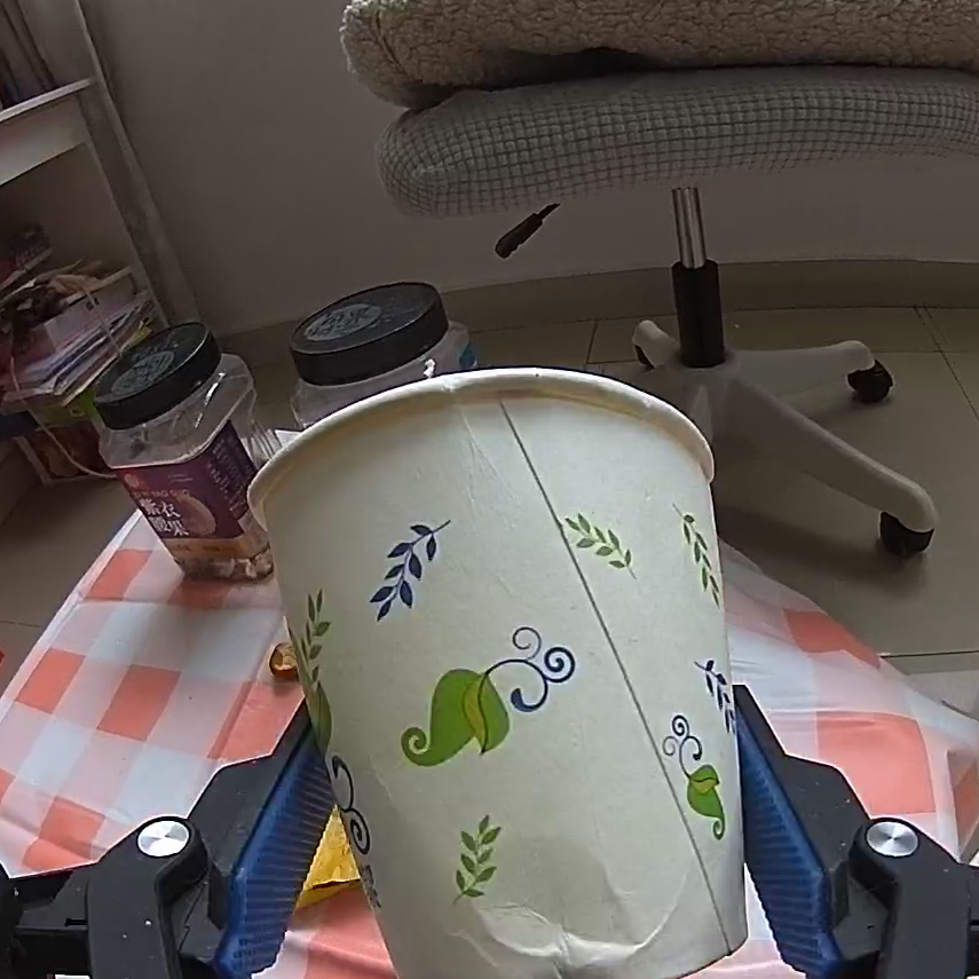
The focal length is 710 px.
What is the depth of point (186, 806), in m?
0.342
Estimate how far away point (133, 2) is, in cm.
89.6
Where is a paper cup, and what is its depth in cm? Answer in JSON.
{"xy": [497, 550], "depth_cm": 8.7}
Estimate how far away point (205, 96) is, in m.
1.036
